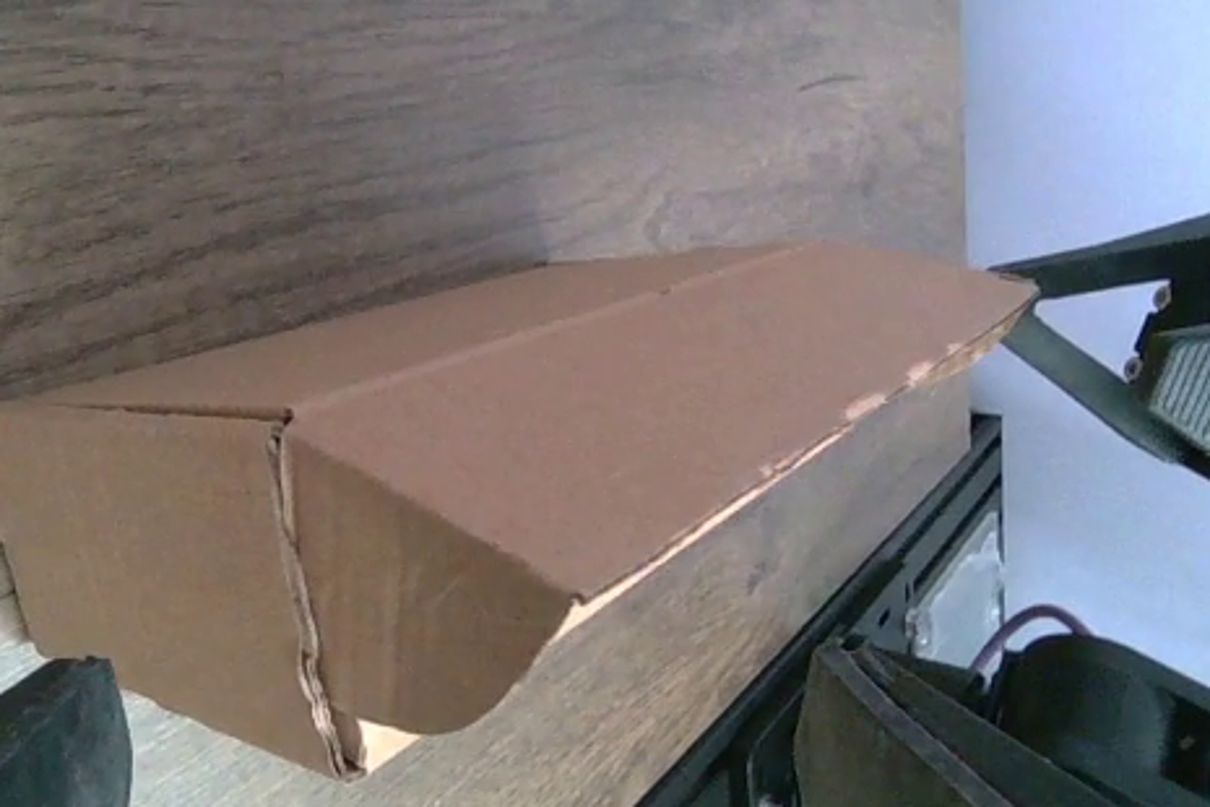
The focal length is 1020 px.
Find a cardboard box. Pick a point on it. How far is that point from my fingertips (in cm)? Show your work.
Where the fingertips would meet: pixel (464, 713), depth ≈ 9.5 cm
Cardboard box: pixel (323, 534), depth ≈ 13.2 cm
Ahead = object depth - fingertip depth = 13.2 - 9.5 = 3.7 cm
Right of the fingertips ≈ -1.8 cm
Down from the fingertips ≈ -1.0 cm
Straight-line distance = sqrt(ahead^2 + right^2 + down^2) = sqrt(3.7^2 + (-1.8)^2 + (-1.0)^2) = 4.2 cm
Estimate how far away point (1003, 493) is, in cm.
73.1
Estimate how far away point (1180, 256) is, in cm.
25.9
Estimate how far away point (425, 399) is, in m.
0.149
